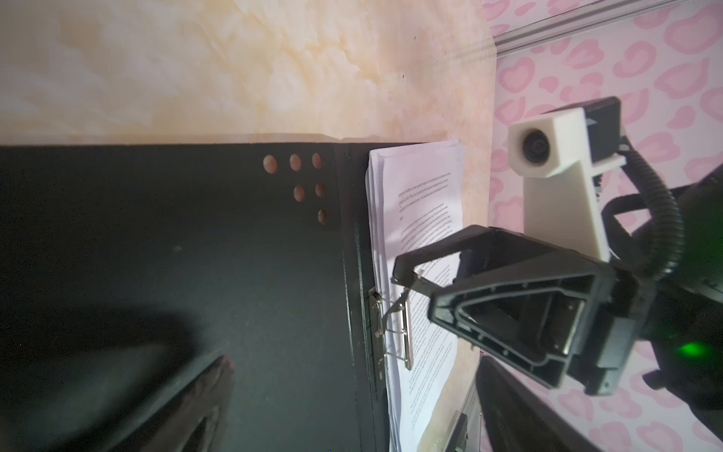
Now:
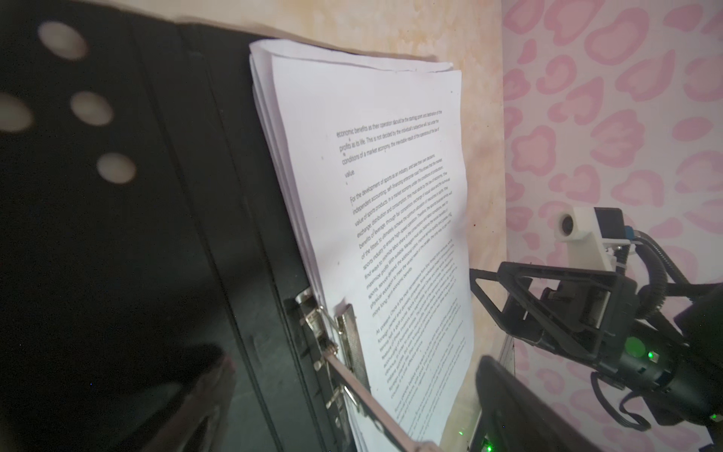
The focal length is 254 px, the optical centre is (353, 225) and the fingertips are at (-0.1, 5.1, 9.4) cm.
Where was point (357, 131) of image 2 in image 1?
[406, 192]
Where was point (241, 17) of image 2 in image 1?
[368, 134]
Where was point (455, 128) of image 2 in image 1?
[457, 184]
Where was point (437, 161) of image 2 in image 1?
[444, 208]
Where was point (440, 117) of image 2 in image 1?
[448, 177]
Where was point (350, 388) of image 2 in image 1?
[390, 354]
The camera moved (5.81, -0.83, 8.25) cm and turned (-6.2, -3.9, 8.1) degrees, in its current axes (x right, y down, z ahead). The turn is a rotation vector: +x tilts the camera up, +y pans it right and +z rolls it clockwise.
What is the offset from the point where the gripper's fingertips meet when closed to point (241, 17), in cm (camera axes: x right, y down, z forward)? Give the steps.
In image 1: (368, 134)
Lens distortion: small
Corrected for the turn = (368, 134) rotated by (6.2, 3.9, -8.1) degrees = (371, 99)
Disparity in x = 371 - 241 = 130 px
Pixels from centre = 371 - 353 = 18 px
Depth = (focal length × move right - pixels from centre × move ahead) / disparity = (254 × 5.81 - 18 × 8.25) / 130 = (1475.74 - 148.5) / 130 = 1327.24 / 130 = 10.2 cm
Right of the camera ≈ -4.5 cm
Down from the camera ≈ -7.8 cm
Offset = (right, down, depth) - fingertips = (-4.5, -7.8, 10.2) - (-0.1, 5.1, 9.4) = (-4.4, -12.9, 0.8) cm
Is that point where the fingertips would close? no
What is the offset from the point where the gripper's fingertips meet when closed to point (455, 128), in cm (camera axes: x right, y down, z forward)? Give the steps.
In image 1: (457, 184)
Lens distortion: small, but non-square pixels can throw off triangulation
Depth by eye ≈ 26.2 cm
Right of the camera ≈ 10.5 cm
Down from the camera ≈ -9.4 cm
Offset = (right, down, depth) - fingertips = (10.5, -9.4, 26.2) - (-0.1, 5.1, 9.4) = (10.6, -14.5, 16.8) cm
Is that point where the fingertips would close? no
